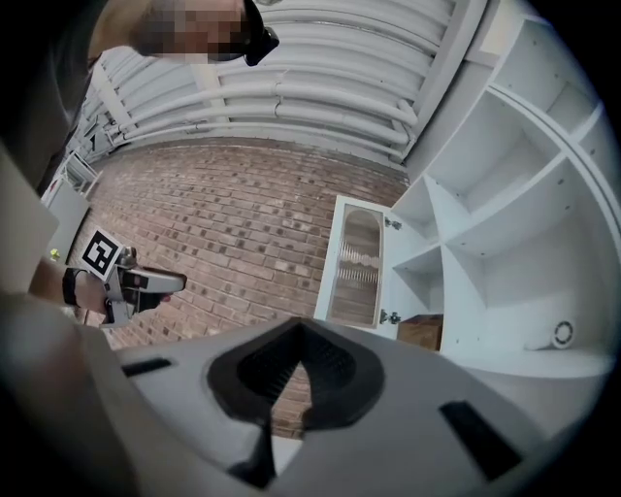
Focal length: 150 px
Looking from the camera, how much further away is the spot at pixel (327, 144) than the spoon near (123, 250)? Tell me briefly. I can't answer that: there isn't a spoon in the photo.
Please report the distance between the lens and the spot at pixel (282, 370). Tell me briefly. Somewhere near 81 mm.
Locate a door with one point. (356, 267)
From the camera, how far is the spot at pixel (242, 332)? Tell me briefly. The spot at pixel (242, 332) sits about 81 mm away.
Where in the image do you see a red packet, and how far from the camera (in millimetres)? I'd need a view that shows the red packet, and this one doesn't.
